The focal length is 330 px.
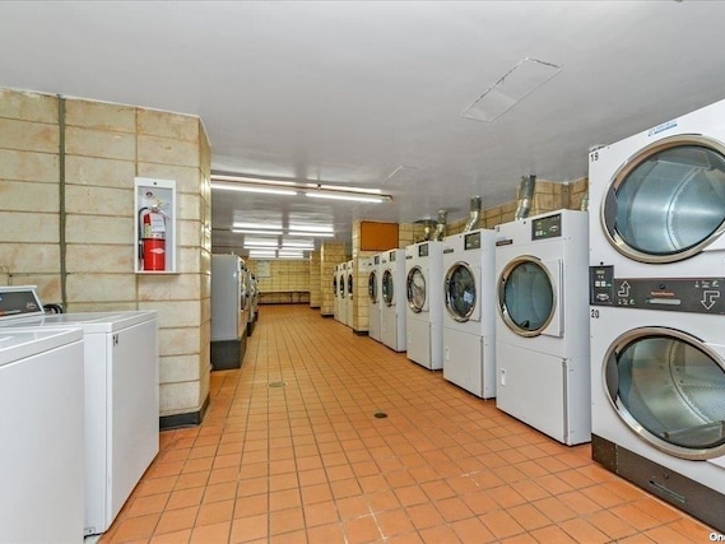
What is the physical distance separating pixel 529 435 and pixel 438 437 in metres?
0.75

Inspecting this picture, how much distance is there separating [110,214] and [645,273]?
3.82m

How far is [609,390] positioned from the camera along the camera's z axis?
81.5 inches

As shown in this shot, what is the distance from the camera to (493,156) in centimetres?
383

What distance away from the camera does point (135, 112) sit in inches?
112

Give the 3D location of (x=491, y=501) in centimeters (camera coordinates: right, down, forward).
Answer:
(75, 133, 191)

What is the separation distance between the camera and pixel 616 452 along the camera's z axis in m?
2.08

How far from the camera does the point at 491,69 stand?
87.4 inches

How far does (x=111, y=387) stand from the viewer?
1739 millimetres

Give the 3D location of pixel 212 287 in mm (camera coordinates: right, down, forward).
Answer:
(-2222, 226, 5017)

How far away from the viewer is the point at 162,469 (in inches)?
91.2

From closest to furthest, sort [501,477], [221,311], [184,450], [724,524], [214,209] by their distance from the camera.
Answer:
[724,524]
[501,477]
[184,450]
[221,311]
[214,209]

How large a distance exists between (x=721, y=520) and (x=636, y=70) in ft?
8.79

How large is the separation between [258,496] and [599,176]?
2.95 meters

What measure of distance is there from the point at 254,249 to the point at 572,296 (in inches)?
483

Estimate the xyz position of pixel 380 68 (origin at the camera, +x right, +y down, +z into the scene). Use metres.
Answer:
(0.12, -1.37, 2.23)

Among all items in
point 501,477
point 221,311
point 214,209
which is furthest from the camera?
point 214,209

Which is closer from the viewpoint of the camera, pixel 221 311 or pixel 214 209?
pixel 221 311

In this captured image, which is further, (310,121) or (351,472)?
(310,121)

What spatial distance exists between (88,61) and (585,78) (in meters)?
3.38

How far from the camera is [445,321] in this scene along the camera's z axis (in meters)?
4.20

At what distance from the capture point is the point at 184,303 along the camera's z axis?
2949mm

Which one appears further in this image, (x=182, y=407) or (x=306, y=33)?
(x=182, y=407)
